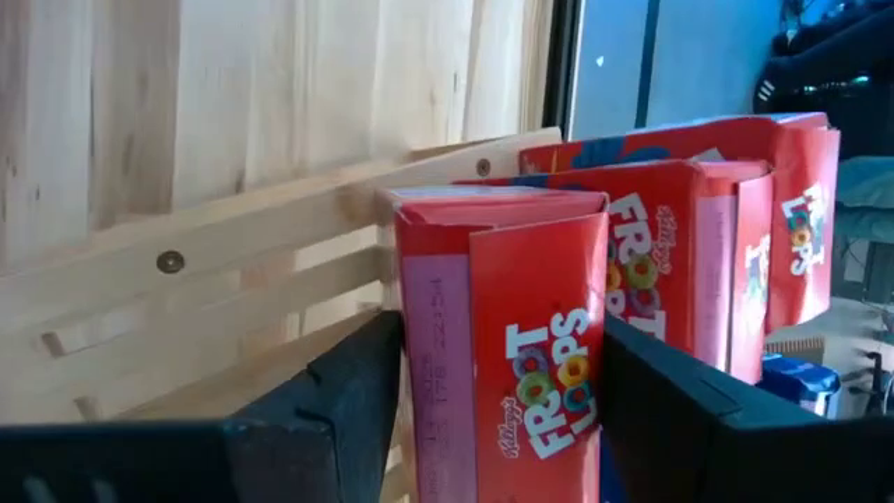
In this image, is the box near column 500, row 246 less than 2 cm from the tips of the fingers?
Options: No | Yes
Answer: No
